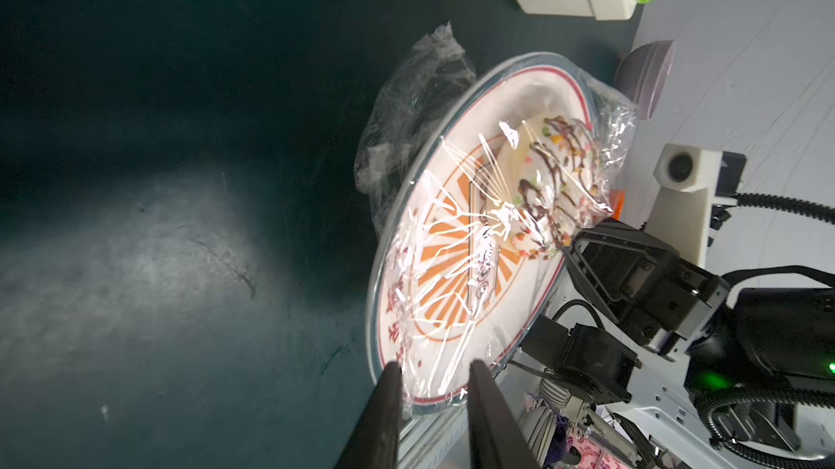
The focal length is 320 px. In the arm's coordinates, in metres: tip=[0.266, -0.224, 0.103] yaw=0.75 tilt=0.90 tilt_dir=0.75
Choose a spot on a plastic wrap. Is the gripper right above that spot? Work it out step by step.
Plastic wrap: at (518, 160)
Where the gripper would land: (381, 341)
Gap right in the image ~ 0.079 m
Gap up in the image ~ 0.041 m
Image right, in the arm's axes = (cos(yaw), sin(yaw)) = (cos(0.75), sin(0.75)) = (0.732, 0.682)
Image up, in the arm's axes = (-sin(yaw), cos(yaw)) = (-0.682, 0.732)
Move = gap right * image right + gap up * image up = 0.079 * (0.732, 0.682) + 0.041 * (-0.682, 0.732) = (0.030, 0.084) m
Goal = tip + move = (0.266, -0.224) + (0.030, 0.084) = (0.296, -0.140) m
Length of the move = sqrt(0.030**2 + 0.084**2) = 0.089 m
Lined up (within 0.02 m)? 0.089 >= 0.02, so no
